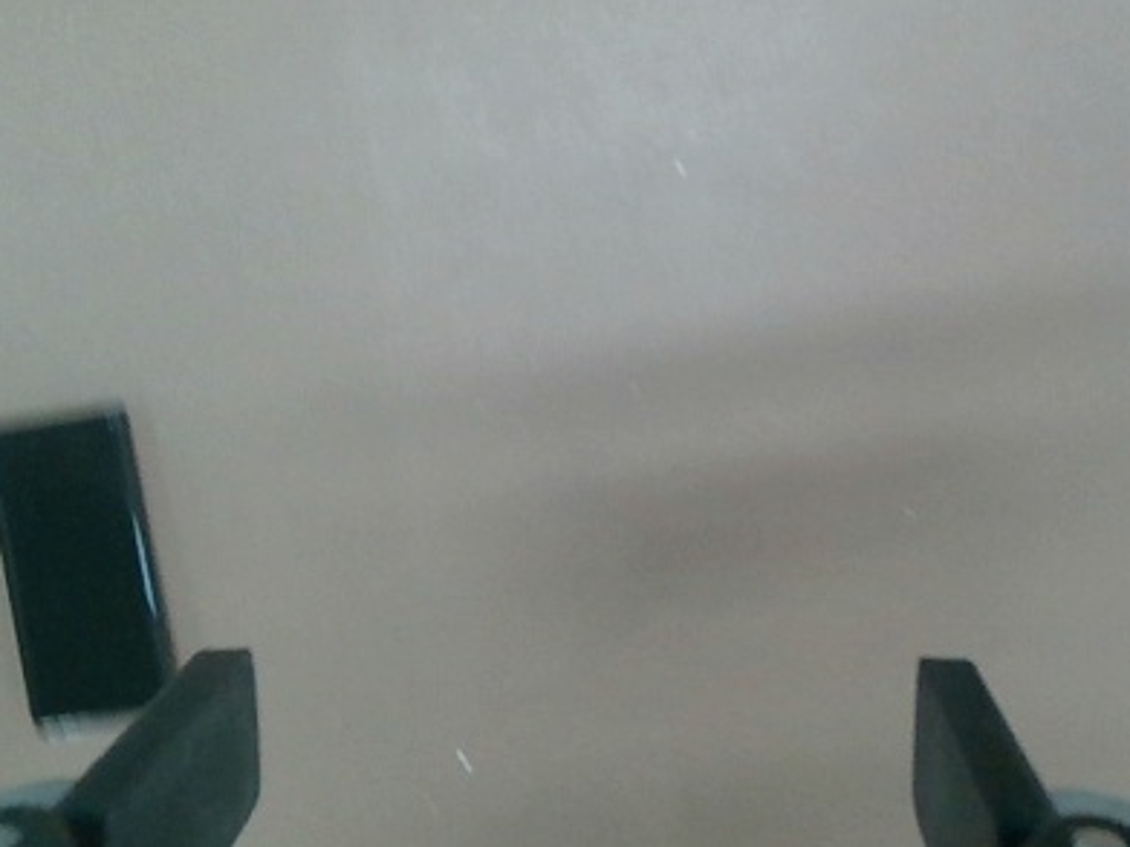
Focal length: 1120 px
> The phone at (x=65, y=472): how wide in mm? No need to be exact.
about 76mm
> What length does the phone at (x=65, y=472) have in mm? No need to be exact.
about 155mm
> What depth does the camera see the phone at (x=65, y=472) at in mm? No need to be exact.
about 553mm
